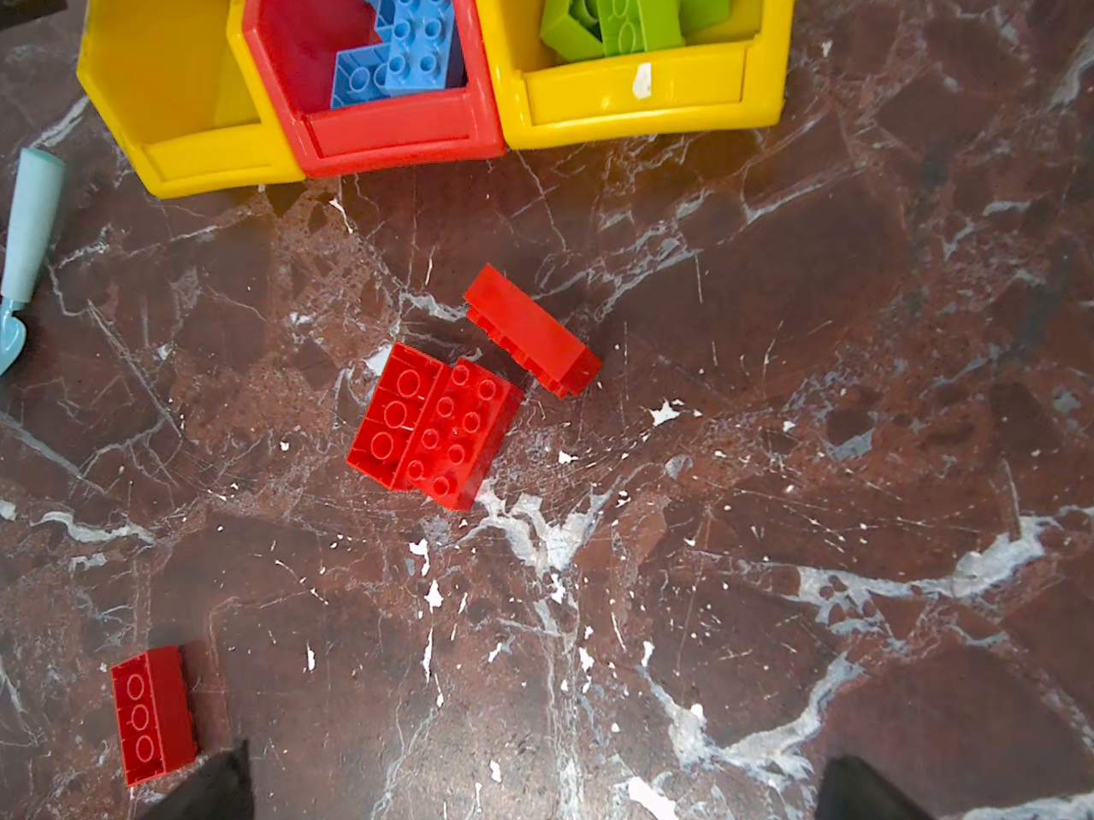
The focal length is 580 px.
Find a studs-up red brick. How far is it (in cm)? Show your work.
Location: (150, 691)
Edge pixels: (117, 722), (189, 709)
Size in the image = sqrt((189 - 117)**2 + (722 - 709)**2) = 73 px
Real size ~ 4.0 cm
Depth = focal length * real size / size in the image = 580 * 4.0 / 73 = 31.8 cm
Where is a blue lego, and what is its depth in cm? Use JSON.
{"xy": [362, 64], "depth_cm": 31.7}
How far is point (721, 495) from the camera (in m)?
0.250
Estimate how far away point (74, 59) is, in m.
0.456
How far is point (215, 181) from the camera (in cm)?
34.1
